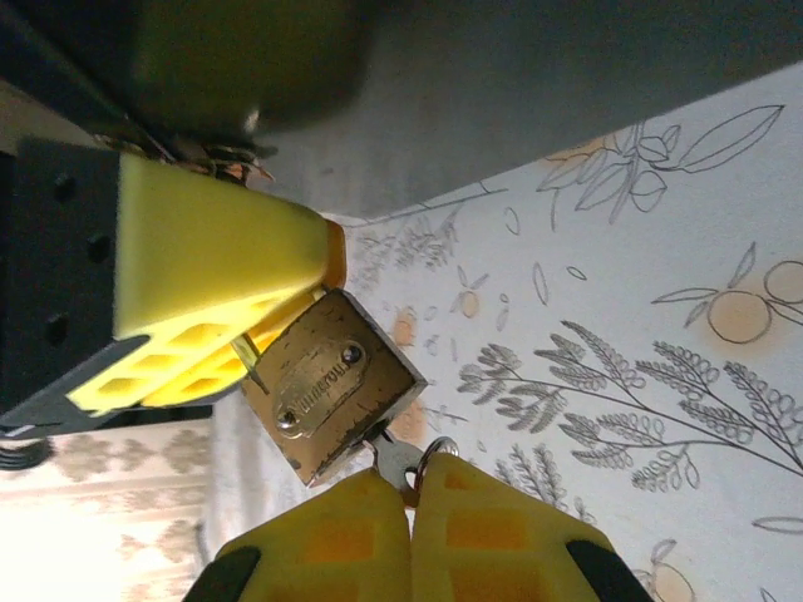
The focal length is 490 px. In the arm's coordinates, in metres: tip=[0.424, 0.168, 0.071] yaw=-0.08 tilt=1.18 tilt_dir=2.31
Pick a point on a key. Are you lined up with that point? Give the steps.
Key: at (398, 460)
Spot straight below the gripper: (610, 467)
Offset right in the picture ≈ 0.006 m (measured parallel to the ground, though from here the point appears left of the landing spot)
Offset up in the picture ≈ 0.005 m
Picture right, in the arm's axes = (cos(yaw), sin(yaw)) = (cos(-0.08), sin(-0.08)) = (0.997, -0.080)
Picture up, in the arm's axes = (-sin(yaw), cos(yaw)) = (0.080, 0.997)
Move = offset right × picture right + offset up × picture up = 0.006 × (0.997, -0.080) + 0.005 × (0.080, 0.997) = (0.006, 0.005) m
New position = tip + move = (0.424, 0.168) + (0.006, 0.005) = (0.430, 0.173) m
Distance to move = √(0.006² + 0.005²) = 0.008 m
Lined up (within 0.02 m)? 0.008 < 0.02, so yes
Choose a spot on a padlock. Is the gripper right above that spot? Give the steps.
Padlock: at (328, 389)
Spot straight below the gripper: (610, 467)
Offset right in the picture ≈ -0.002 m
Offset up in the picture ≈ 0.019 m
Picture right, in the arm's axes = (cos(yaw), sin(yaw)) = (cos(-0.08), sin(-0.08)) = (0.997, -0.080)
Picture up, in the arm's axes = (-sin(yaw), cos(yaw)) = (0.080, 0.997)
Move = offset right × picture right + offset up × picture up = -0.002 × (0.997, -0.080) + 0.019 × (0.080, 0.997) = (0.000, 0.019) m
New position = tip + move = (0.424, 0.168) + (0.000, 0.019) = (0.424, 0.187) m
Distance to move = √(0.000² + 0.019²) = 0.019 m
Lined up (within 0.02 m)? 0.019 < 0.02, so yes
